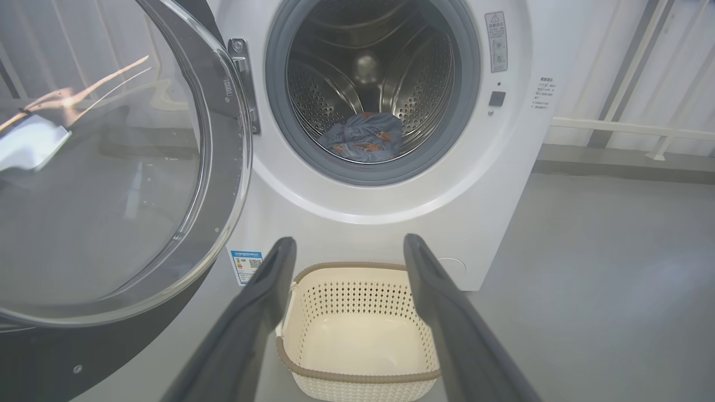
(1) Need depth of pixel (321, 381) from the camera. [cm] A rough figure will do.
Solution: 36 centimetres or so.
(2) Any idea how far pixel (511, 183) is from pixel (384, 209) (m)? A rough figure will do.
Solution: Somewhere around 0.23 metres.
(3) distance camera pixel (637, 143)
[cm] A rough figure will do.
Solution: Somewhere near 137 centimetres.
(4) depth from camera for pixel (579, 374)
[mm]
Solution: Maybe 486 millimetres.
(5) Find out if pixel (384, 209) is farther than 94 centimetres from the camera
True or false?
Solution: False.
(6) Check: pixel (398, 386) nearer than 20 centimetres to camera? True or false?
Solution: False.
